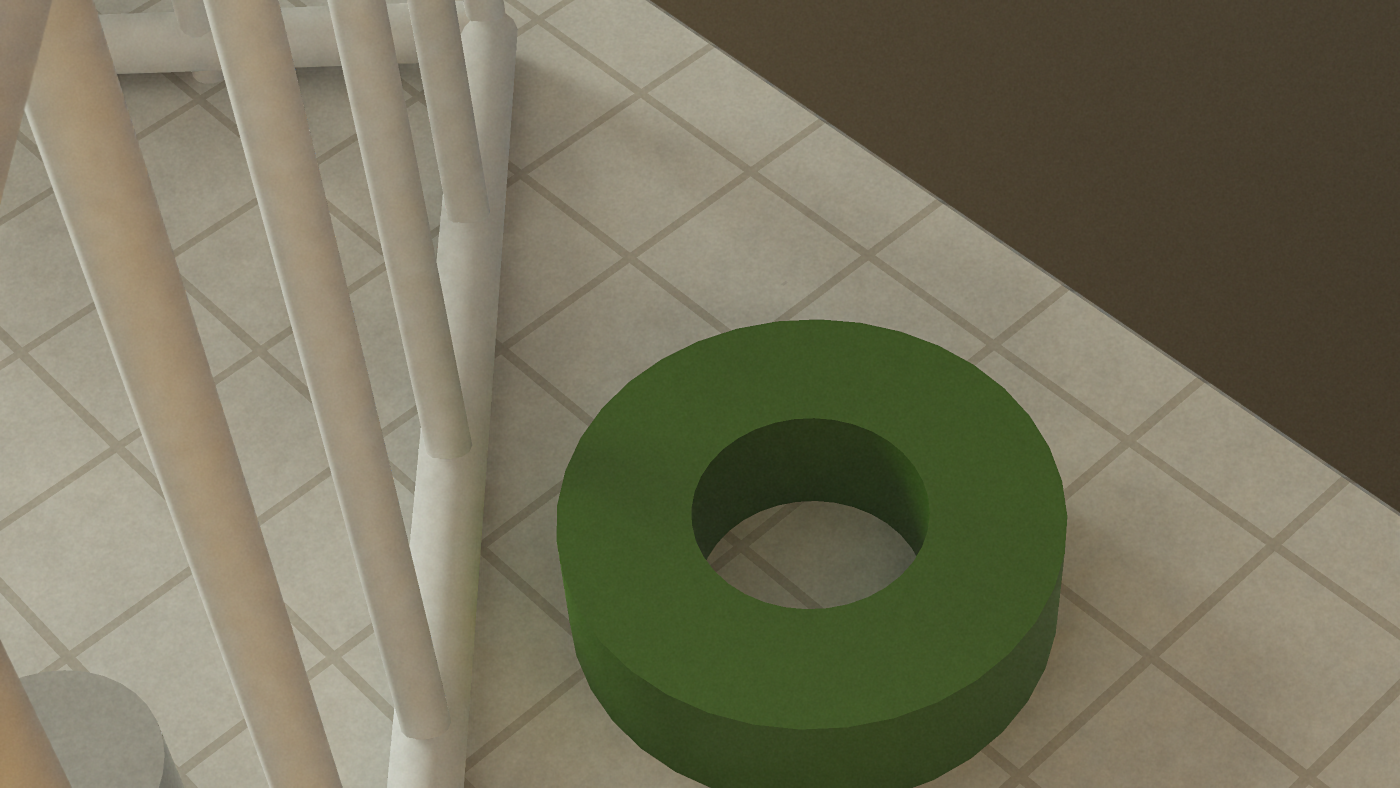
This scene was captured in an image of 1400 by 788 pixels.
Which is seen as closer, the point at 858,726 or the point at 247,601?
the point at 247,601

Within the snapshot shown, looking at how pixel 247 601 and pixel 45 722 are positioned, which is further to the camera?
pixel 45 722

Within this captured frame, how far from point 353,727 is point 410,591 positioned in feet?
0.150

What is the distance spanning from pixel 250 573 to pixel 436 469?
0.135 metres

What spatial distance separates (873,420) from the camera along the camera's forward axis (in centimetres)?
33.5

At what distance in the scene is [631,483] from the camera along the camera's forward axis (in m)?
0.330

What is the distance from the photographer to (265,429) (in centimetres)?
36.4

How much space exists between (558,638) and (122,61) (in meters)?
0.138

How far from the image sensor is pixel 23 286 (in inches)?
15.18

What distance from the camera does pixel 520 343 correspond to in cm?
37.3

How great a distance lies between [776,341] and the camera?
345 millimetres

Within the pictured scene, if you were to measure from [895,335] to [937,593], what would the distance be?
45 millimetres

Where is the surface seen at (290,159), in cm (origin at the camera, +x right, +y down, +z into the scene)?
(-3.9, -2.3, 23.4)

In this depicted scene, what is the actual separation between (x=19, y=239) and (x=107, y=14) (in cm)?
4.4

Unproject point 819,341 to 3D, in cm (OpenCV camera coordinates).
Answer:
(1.7, -0.7, 34.5)

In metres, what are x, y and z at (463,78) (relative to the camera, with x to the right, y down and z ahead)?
(-0.034, -0.046, 0.353)

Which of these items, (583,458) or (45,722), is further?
(583,458)

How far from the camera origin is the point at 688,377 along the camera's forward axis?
1.122 ft

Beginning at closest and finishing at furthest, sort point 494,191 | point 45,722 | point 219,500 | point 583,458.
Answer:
point 219,500
point 45,722
point 583,458
point 494,191

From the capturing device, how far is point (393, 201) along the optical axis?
304 millimetres

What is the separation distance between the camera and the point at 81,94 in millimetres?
165

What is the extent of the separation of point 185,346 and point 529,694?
6.03 inches

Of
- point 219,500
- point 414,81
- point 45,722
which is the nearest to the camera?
point 219,500
